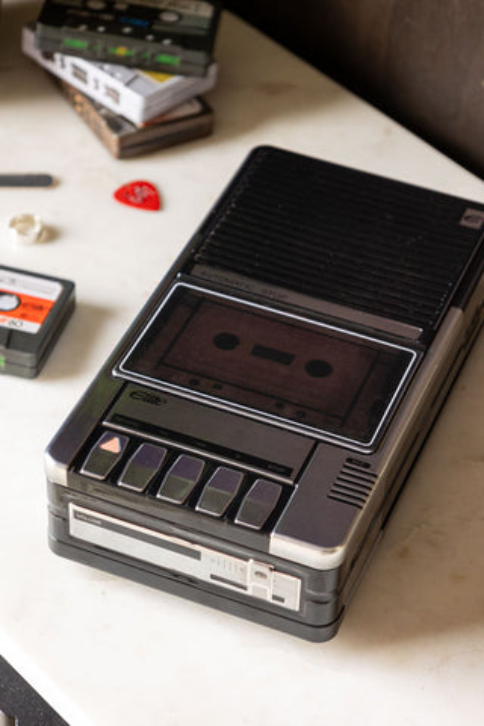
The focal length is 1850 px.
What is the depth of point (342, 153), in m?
1.112
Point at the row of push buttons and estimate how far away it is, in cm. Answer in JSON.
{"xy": [182, 480], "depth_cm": 81.3}
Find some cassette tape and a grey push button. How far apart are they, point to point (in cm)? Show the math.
Cassette tape: pixel (121, 83), depth: about 107.4 cm
Grey push button: pixel (142, 466), depth: about 81.6 cm
Gap in the image plane: about 21.0 cm
Depth gap = 107.4 - 81.6 = 25.8 cm
Distance = sqrt(gap in the image plane^2 + depth gap^2) = sqrt(21.0^2 + 25.8^2) = 33.3 cm
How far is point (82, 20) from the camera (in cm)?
109.5
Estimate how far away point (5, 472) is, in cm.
89.8
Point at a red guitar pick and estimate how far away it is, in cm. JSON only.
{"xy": [139, 195], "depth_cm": 106.1}
